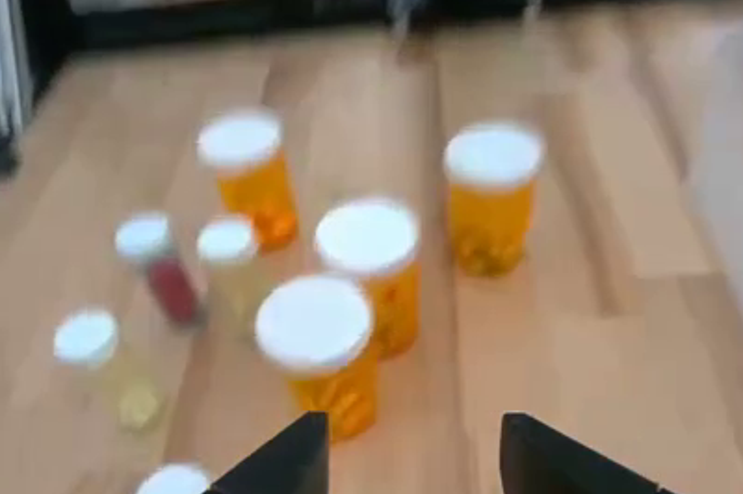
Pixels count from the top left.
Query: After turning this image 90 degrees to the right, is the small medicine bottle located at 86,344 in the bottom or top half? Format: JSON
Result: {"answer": "top"}
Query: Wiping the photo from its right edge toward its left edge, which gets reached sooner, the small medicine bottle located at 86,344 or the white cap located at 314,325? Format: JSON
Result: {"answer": "the white cap"}
